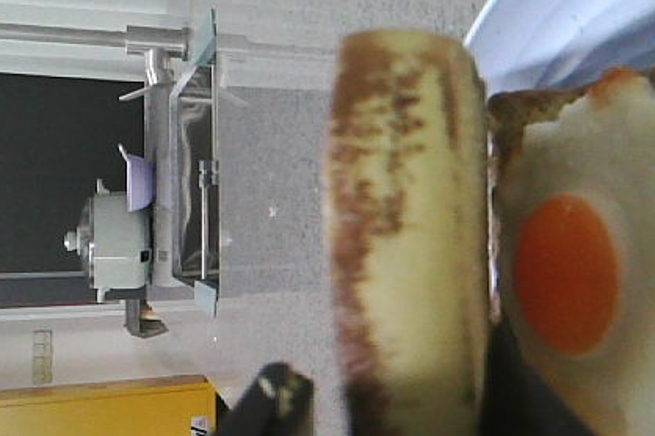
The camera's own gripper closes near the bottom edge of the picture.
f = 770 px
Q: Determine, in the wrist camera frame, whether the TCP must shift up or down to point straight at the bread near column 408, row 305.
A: Up.
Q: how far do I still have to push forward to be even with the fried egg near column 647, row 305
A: 0.05 m.
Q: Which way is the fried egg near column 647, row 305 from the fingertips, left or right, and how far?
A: Right by 0.05 m.
